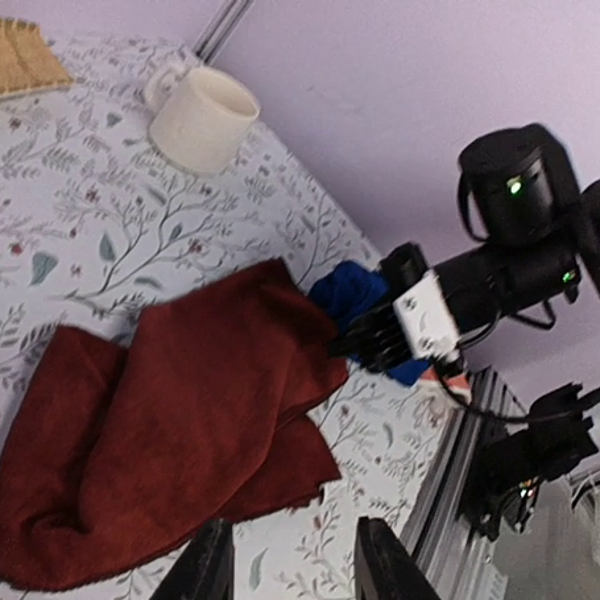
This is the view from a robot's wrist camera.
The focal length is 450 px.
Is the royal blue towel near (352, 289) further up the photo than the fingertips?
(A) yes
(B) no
(A)

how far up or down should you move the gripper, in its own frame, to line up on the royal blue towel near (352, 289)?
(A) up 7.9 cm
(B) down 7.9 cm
(B)

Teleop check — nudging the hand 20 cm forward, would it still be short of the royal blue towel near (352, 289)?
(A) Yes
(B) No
(A)

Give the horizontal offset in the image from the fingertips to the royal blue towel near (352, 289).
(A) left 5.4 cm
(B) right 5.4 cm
(B)

